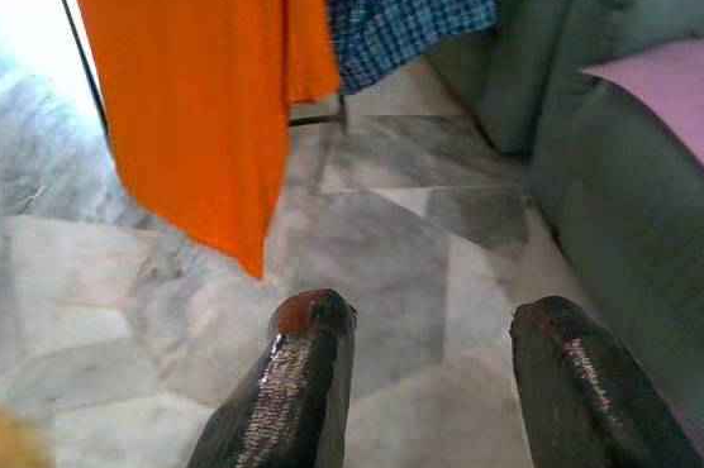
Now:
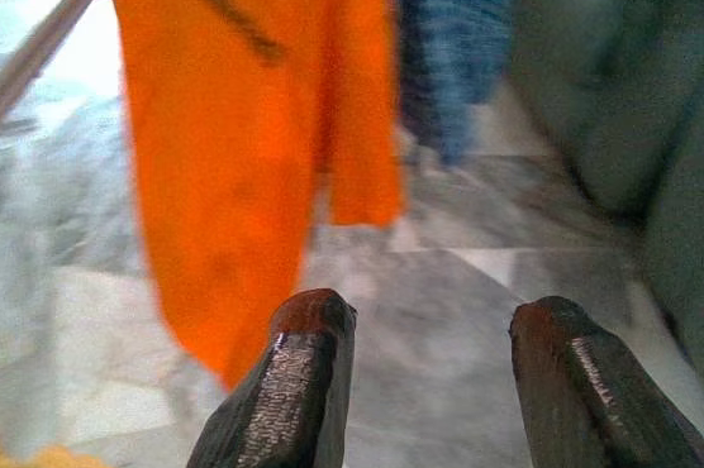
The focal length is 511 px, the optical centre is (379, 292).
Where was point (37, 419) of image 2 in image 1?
[2, 340]
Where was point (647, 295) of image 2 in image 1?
[539, 217]
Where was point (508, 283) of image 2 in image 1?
[424, 214]
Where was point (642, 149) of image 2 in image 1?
[524, 93]
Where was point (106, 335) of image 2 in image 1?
[64, 269]
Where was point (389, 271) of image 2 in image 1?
[319, 207]
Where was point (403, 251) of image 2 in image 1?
[331, 191]
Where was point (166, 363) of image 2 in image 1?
[122, 289]
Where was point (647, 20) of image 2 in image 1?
out of view
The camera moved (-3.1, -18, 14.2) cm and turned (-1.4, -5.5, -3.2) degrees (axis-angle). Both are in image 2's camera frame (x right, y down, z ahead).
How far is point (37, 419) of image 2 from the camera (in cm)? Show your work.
Same point in image 1: (2, 340)
Lens distortion: small
With the camera's turn undone = (2, 340) rotated by (1.4, 5.5, 3.2) degrees = (72, 306)
Shift in y = 306 - 419 = -113 px
Pixels from centre = 306 - 292 = 14 px
Depth = (focal length * move down - pixels from centre * move ahead) / shift = (511 * (-18) - 14 * 14.2) / (-113) = (-9198 - 198.8) / (-113) = -9396.8 / (-113) = 83.2 cm
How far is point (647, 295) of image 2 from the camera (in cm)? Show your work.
Same point in image 1: (539, 217)
Lens distortion: small
With the camera's turn undone = (539, 217) rotated by (1.4, 5.5, 3.2) degrees = (600, 212)
Shift in y = 212 - 295 = -83 px
Pixels from centre = 212 - 292 = -80 px
Depth = (focal length * move down - pixels from centre * move ahead) / shift = (511 * (-18) - (-80) * 14.2) / (-83) = (-9198 - (-1136)) / (-83) = -8062 / (-83) = 97.1 cm
